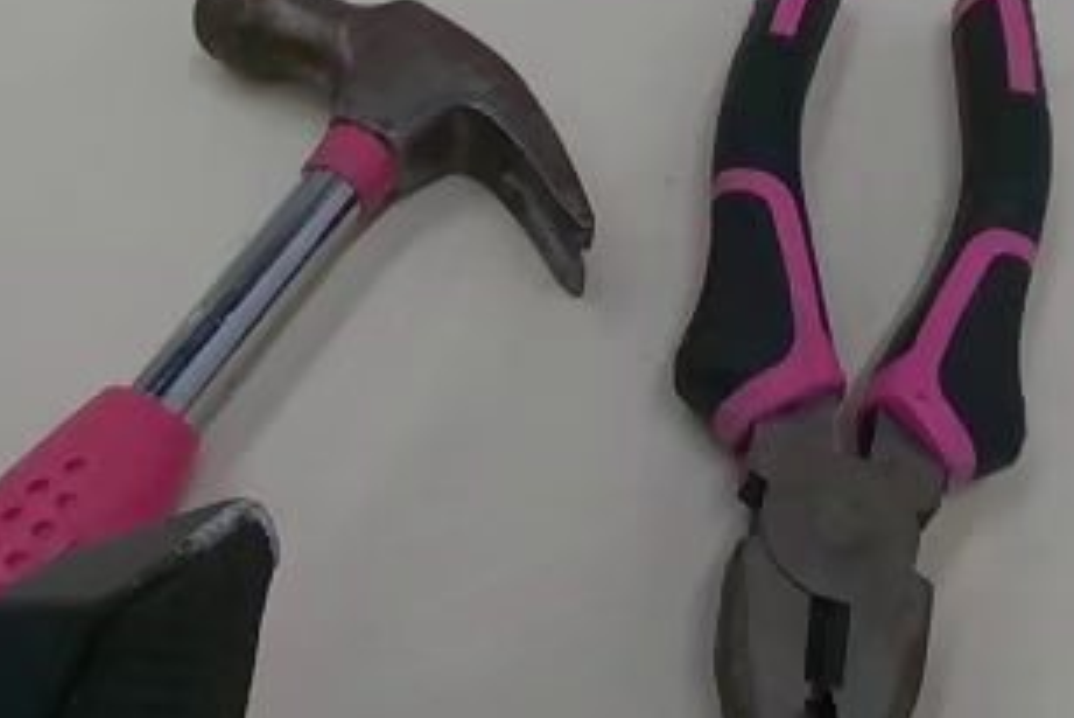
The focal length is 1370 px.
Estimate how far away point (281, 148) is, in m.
0.202
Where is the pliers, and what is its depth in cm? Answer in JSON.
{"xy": [827, 600], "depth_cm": 16.5}
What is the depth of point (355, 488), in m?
0.177
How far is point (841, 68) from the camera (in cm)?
22.2
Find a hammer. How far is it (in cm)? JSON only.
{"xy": [421, 99], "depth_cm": 19.5}
